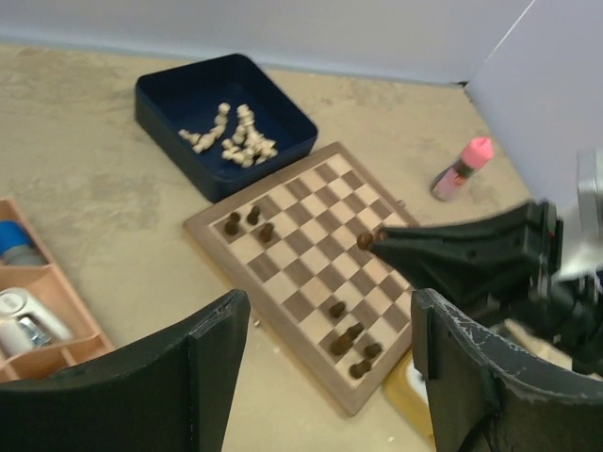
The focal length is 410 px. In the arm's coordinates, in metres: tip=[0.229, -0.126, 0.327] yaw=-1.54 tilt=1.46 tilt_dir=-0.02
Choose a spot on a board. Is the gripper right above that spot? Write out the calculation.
Board: at (324, 201)
Where the gripper would land: (215, 434)
Gap right in the image ≈ 0.087 m
Gap up in the image ≈ 0.295 m
Image right, in the arm's axes = (cos(yaw), sin(yaw)) = (cos(-1.54), sin(-1.54)) = (0.031, -1.000)
Image up, in the arm's axes = (-sin(yaw), cos(yaw)) = (1.000, 0.031)
Move = gap right × image right + gap up × image up = 0.087 × (0.031, -1.000) + 0.295 × (1.000, 0.031) = (0.298, -0.078) m
Target = tip + move = (0.229, -0.126) + (0.298, -0.078) = (0.527, -0.204) m
Length of the move = √(0.298² + (-0.078)²) = 0.308 m
Lined up (within 0.02 m)? 0.308 ≥ 0.02, so no
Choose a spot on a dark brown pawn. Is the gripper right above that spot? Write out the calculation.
Dark brown pawn: at (363, 366)
Where the gripper would land: (215, 434)
Gap right in the image ≈ 0.137 m
Gap up in the image ≈ 0.070 m
Image right, in the arm's axes = (cos(yaw), sin(yaw)) = (cos(-1.54), sin(-1.54)) = (0.031, -1.000)
Image up, in the arm's axes = (-sin(yaw), cos(yaw)) = (1.000, 0.031)
Move = gap right × image right + gap up × image up = 0.137 × (0.031, -1.000) + 0.070 × (1.000, 0.031) = (0.074, -0.135) m
Target = tip + move = (0.229, -0.126) + (0.074, -0.135) = (0.303, -0.261) m
Length of the move = √(0.074² + (-0.135)²) = 0.154 m
Lined up (within 0.02 m)? 0.154 ≥ 0.02, so no
